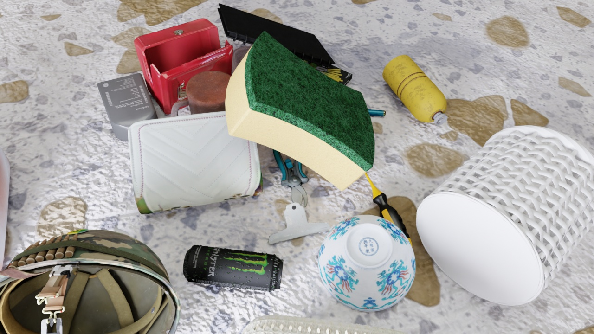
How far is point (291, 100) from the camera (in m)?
0.67
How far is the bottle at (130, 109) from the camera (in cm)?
78.5
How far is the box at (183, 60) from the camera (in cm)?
82.2
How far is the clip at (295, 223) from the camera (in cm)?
67.6
